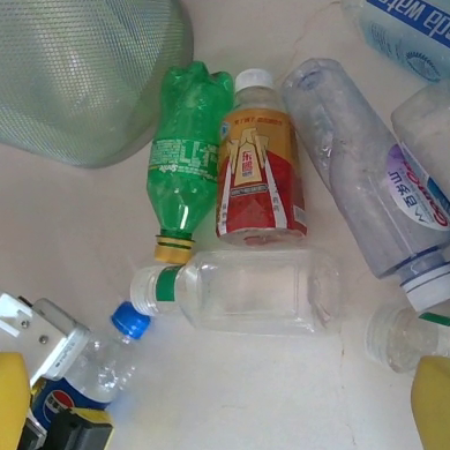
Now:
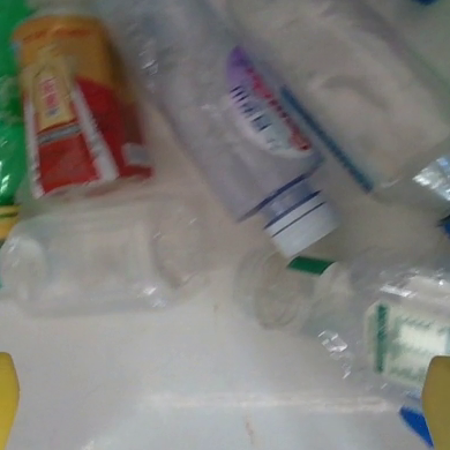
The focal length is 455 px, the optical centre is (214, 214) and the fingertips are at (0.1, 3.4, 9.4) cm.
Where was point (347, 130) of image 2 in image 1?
out of view
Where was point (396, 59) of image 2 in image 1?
out of view
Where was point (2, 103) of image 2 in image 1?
[204, 164]
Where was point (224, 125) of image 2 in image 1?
[380, 198]
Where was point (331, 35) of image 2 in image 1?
out of view
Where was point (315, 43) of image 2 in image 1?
out of view
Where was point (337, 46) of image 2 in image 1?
out of view
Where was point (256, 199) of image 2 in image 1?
[399, 258]
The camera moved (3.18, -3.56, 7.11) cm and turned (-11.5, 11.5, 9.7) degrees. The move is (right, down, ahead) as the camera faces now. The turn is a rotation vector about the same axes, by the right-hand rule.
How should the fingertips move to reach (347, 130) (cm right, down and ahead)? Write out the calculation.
Same point in image 1: out of view, so can't triangulate
Depth by eye ≈ 19.2 cm
Right of the camera = (x - centre x) × depth / focal length = (347 - 214) × 19.2 / 455 = 5.6 cm
Down from the camera = (y - centre y) × depth / focal length = (130 - 214) × 19.2 / 455 = -3.5 cm
From the fingertips = (right, down, depth) - fingertips = (5.6, -3.5, 19.2) - (0.1, 3.4, 9.4) = (5.5, -6.9, 9.8) cm
Between the fingers? no
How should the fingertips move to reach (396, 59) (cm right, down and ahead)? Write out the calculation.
Same point in image 1: out of view, so can't triangulate
Depth by eye ≈ 18.1 cm
Right of the camera = (x - centre x) × depth / focal length = (396 - 214) × 18.1 / 455 = 7.2 cm
Down from the camera = (y - centre y) × depth / focal length = (59 - 214) × 18.1 / 455 = -6.2 cm
From the fingertips = (right, down, depth) - fingertips = (7.2, -6.2, 18.1) - (0.1, 3.4, 9.4) = (7.1, -9.6, 8.7) cm
Between the fingers? no
